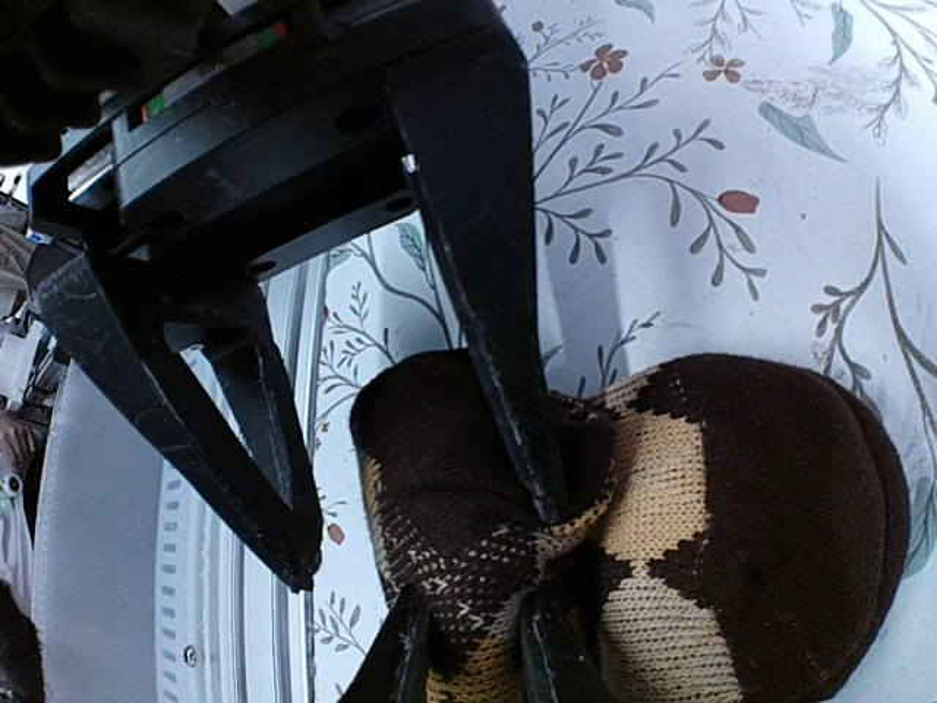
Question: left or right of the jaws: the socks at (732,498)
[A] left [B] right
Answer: B

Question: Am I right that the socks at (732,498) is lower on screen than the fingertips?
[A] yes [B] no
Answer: B

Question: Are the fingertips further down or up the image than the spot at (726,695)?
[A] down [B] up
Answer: B

